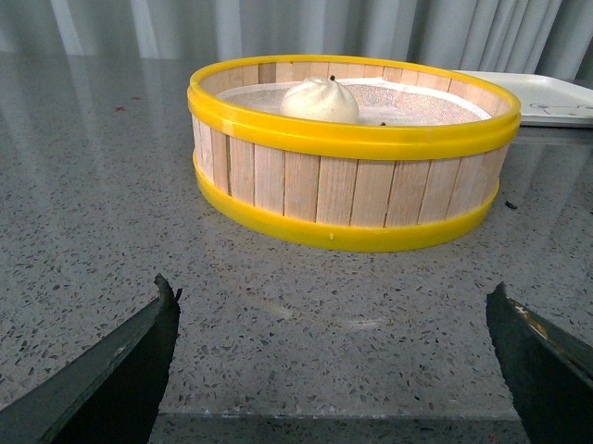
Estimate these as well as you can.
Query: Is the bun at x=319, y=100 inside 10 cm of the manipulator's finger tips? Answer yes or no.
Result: no
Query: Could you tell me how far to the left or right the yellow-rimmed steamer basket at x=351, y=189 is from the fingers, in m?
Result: I'd say 0.018 m right.
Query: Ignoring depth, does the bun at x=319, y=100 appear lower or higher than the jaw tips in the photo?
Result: In the photo, the bun at x=319, y=100 appears higher than the jaw tips.
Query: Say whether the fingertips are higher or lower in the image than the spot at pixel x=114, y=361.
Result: In the image, the fingertips appear higher than the spot at pixel x=114, y=361.
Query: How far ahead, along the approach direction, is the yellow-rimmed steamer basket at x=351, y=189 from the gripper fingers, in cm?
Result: Around 8.6 cm to go.
